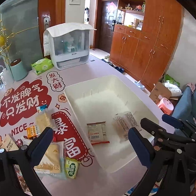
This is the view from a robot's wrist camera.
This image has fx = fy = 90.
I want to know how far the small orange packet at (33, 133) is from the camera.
24.1 cm

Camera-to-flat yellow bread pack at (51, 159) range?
18.7 cm

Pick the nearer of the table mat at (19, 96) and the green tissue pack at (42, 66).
the table mat

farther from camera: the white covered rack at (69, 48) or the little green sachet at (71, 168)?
the white covered rack

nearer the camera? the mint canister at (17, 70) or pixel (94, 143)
pixel (94, 143)

